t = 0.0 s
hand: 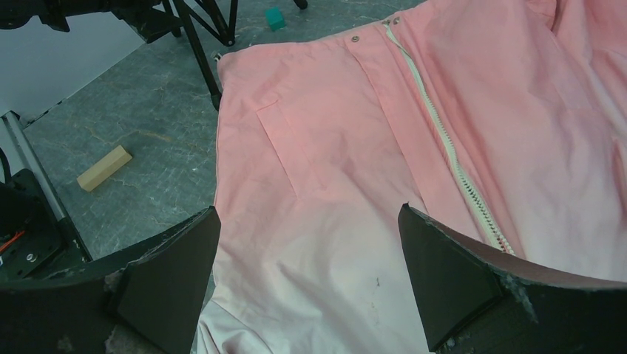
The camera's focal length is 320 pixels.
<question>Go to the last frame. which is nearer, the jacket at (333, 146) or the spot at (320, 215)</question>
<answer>Looks like the spot at (320, 215).</answer>
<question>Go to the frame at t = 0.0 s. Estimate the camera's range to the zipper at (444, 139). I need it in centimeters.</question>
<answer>It's roughly 33.3 cm from the lens.</answer>
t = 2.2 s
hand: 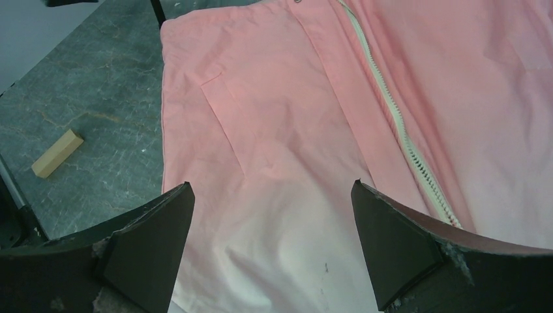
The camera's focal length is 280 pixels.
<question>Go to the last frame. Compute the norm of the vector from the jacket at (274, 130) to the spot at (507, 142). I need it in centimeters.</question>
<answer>That's roughly 21.0 cm.</answer>
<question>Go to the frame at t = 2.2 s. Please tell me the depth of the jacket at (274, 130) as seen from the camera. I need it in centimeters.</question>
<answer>It's about 32.0 cm away.</answer>
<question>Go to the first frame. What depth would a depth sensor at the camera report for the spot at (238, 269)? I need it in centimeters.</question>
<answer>Roughly 30.0 cm.</answer>
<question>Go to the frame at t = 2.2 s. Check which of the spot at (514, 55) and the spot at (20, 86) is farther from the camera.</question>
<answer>The spot at (20, 86) is the farther one.</answer>
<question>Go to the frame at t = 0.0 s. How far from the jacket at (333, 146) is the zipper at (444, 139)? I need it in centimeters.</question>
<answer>~12.1 cm</answer>
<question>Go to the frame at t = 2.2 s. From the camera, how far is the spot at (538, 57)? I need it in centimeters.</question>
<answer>Close to 24.1 cm.</answer>
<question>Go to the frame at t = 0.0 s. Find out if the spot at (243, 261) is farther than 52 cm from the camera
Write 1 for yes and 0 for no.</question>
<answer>0</answer>
